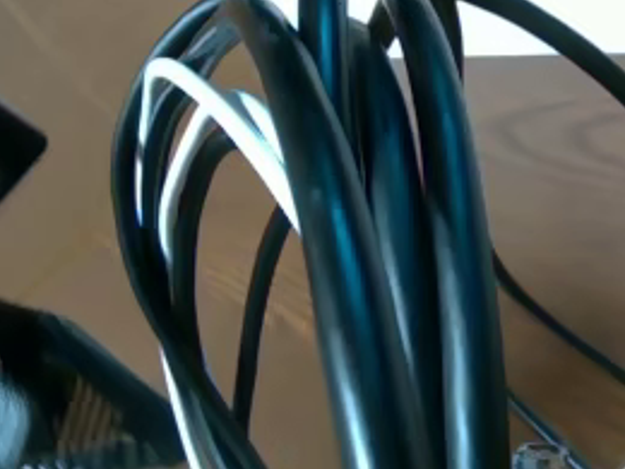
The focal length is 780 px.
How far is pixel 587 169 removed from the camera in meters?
0.56

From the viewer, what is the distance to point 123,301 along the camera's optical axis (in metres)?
0.83

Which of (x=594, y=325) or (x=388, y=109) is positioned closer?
(x=388, y=109)

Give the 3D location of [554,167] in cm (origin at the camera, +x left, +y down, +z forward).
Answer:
(-18.8, -5.3, 58.4)

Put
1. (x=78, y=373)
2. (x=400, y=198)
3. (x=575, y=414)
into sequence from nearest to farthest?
(x=400, y=198), (x=78, y=373), (x=575, y=414)

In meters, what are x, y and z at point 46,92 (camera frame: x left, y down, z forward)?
(0.302, -0.165, 0.979)

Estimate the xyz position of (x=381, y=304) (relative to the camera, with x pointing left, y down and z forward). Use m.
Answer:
(-0.006, 0.005, 0.061)

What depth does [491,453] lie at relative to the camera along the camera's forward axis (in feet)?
0.22

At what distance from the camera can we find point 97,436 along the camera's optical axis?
28.4cm

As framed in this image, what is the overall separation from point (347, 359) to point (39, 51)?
98.5cm

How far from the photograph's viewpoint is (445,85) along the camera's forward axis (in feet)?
0.27

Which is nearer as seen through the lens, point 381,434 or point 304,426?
point 381,434

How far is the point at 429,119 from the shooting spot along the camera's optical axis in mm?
80

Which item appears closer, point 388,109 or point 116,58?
point 388,109

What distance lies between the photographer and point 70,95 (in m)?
0.99

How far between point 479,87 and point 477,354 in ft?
2.31

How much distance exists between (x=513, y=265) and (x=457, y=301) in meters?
0.48

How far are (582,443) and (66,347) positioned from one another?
0.862ft

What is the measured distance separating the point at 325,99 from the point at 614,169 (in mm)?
520

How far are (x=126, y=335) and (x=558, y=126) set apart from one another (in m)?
0.45

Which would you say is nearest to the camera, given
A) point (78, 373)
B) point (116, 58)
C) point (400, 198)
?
point (400, 198)

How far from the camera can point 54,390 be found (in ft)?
0.96

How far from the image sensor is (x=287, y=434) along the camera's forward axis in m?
0.55
